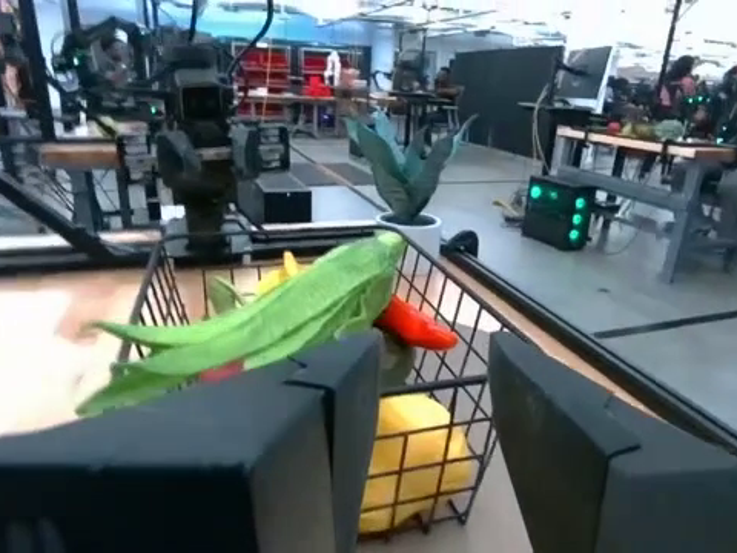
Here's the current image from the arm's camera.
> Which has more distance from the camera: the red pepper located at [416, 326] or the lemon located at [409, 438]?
red pepper
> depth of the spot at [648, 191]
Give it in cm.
419.7
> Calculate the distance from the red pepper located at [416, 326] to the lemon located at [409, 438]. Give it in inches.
4.5
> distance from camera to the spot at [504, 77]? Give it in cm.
575.5
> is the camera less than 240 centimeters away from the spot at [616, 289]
No.
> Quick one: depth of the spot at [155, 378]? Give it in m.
0.207
